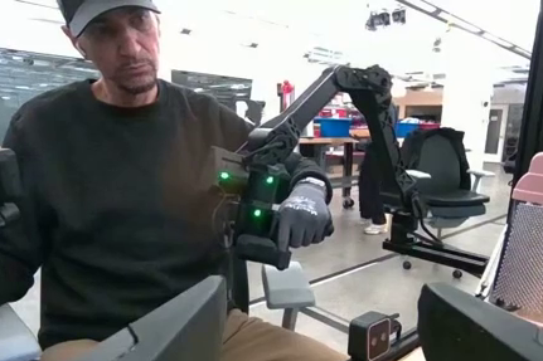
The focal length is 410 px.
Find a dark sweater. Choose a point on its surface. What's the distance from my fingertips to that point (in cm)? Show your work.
Where the fingertips would meet: pixel (326, 293), depth ≈ 10.9 cm
Dark sweater: pixel (119, 233), depth ≈ 66.7 cm
Forward = object depth − fingertip depth = 66.7 − 10.9 = 55.8 cm
Right of the fingertips ≈ -28.4 cm
Down from the fingertips ≈ -0.2 cm
Straight-line distance = √(forward² + right² + down²) = √(55.8² + (-28.4)² + (-0.2)²) = 62.6 cm
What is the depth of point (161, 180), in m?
0.69
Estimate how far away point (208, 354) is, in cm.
8.9
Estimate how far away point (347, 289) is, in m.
2.99
